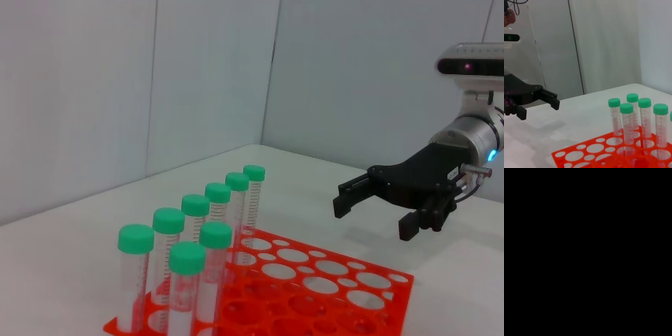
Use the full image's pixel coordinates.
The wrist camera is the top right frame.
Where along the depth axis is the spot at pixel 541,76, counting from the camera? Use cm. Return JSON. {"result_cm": 193.0}
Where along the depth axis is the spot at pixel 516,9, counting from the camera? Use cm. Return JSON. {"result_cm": 173.0}
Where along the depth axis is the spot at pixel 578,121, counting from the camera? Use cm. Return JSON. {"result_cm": 61.2}
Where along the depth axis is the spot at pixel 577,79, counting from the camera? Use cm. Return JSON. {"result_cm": 196.0}
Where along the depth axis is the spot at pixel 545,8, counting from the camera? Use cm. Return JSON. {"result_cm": 174.3}
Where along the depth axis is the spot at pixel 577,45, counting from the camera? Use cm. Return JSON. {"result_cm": 180.1}
